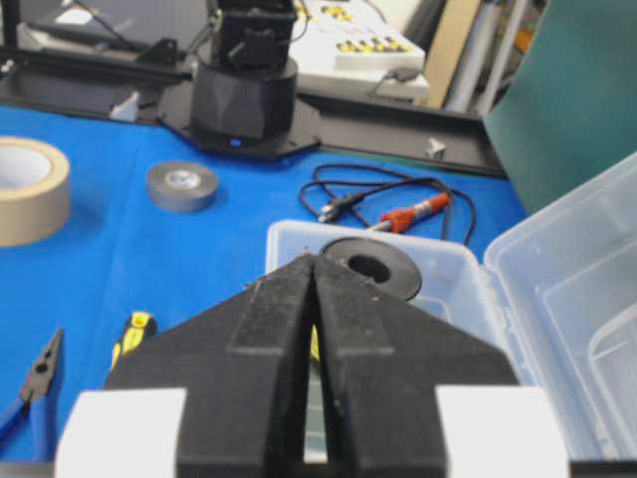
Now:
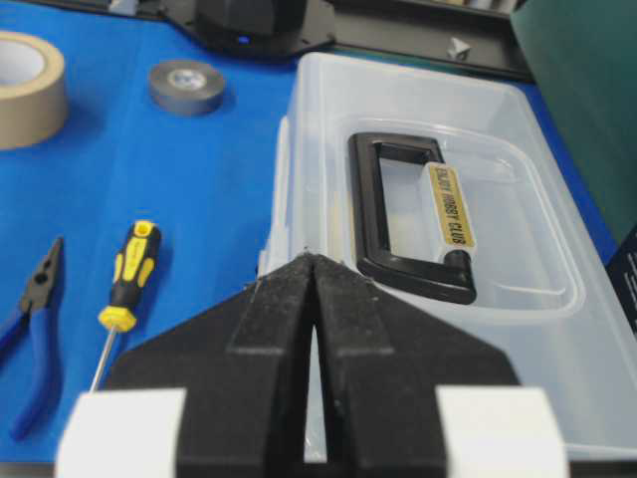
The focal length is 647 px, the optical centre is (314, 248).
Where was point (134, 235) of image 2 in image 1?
[132, 326]
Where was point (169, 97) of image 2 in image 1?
[166, 195]
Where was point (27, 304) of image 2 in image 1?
[28, 392]
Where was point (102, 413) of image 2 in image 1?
on the gripper
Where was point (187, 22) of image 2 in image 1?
[183, 127]
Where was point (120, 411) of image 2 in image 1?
on the gripper
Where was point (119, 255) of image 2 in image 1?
[117, 344]
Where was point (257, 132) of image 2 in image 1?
[248, 228]
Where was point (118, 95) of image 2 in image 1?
[118, 194]
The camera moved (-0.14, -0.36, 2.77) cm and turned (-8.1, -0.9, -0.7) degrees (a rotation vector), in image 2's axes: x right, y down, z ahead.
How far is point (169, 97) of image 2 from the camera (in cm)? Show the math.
Match in image 1: (166, 195)
Lens distortion: small
Corrected for the turn = (166, 195) rotated by (8.1, 0.9, 0.7) degrees = (175, 100)
Shift in x = 175 - 169 = 6 px, too small to triangulate
Depth by eye ≈ 56.7 cm
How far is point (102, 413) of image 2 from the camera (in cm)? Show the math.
Match in image 1: it moves with the camera, so can't triangulate
Depth by eye ≈ 8.2 cm
